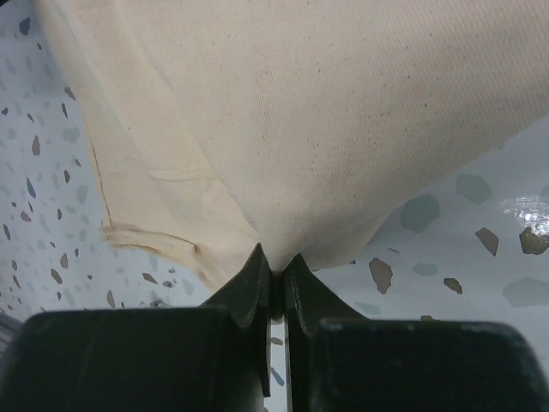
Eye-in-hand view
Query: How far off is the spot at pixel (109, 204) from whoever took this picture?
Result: 0.274 metres
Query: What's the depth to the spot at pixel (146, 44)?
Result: 0.149 metres
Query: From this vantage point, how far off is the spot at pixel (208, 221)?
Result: 0.211 metres
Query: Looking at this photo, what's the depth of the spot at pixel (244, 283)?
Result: 0.098 metres
